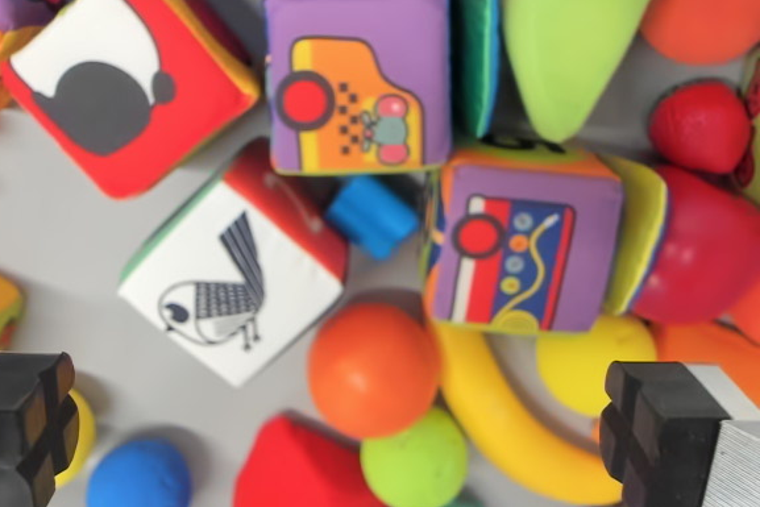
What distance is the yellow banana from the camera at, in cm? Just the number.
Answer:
37.9
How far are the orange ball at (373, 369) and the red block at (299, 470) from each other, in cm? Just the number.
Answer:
10.0
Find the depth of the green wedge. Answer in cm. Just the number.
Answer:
27.0
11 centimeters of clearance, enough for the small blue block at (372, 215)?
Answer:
Yep.
